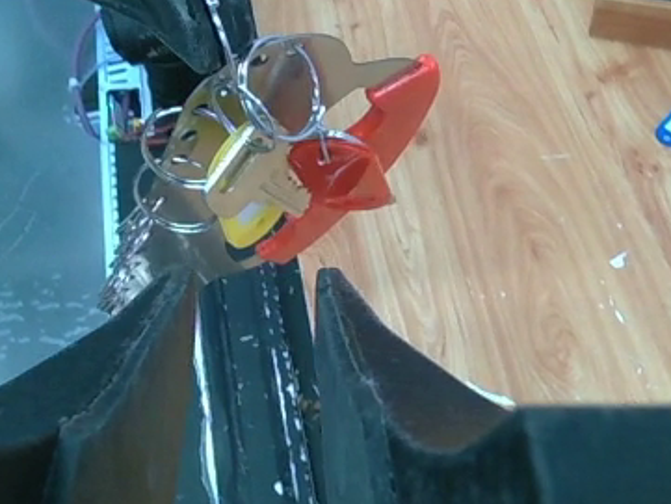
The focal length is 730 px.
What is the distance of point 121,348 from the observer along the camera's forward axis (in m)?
0.097

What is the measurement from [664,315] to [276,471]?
28.6 cm

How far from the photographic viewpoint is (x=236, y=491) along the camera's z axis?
488mm

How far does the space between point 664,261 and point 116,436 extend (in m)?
0.523

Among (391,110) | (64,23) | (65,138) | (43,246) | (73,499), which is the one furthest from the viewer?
(64,23)

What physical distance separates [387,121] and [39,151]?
0.506m

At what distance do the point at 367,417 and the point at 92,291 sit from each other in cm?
51.1

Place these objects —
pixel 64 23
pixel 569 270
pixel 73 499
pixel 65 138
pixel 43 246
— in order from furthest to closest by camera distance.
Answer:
pixel 64 23 > pixel 65 138 > pixel 43 246 > pixel 569 270 > pixel 73 499

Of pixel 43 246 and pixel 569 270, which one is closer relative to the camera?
pixel 569 270

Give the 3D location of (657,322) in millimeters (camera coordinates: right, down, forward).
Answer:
(219, 47, 515)

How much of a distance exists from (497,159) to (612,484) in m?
0.560

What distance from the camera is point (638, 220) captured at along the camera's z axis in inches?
21.53

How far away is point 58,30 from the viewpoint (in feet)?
2.181

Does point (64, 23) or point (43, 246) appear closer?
point (43, 246)

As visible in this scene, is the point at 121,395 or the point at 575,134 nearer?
the point at 121,395

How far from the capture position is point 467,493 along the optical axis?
4.4 cm

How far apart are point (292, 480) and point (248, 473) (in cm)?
3.0

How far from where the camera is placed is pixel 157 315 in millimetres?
112

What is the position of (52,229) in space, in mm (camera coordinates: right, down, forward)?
(-230, -18, 574)

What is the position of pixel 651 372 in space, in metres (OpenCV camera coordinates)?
(0.209, 0.079, 0.503)

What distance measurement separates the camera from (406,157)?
582mm

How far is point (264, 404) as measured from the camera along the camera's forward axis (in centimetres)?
51.1

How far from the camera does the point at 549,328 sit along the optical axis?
519 millimetres
